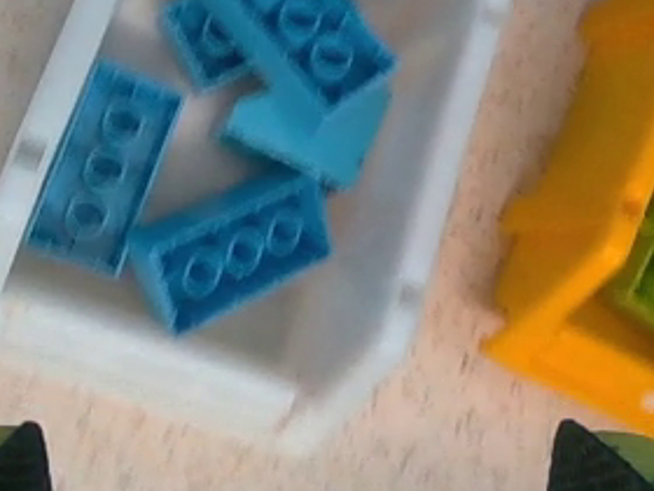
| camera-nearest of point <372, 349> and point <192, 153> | Point <372, 349> |
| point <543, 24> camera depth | 37 cm |
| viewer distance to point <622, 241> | 29 cm |
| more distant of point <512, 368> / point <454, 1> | Point <512, 368> |
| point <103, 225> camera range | 29 cm |
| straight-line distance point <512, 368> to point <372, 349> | 9 cm |
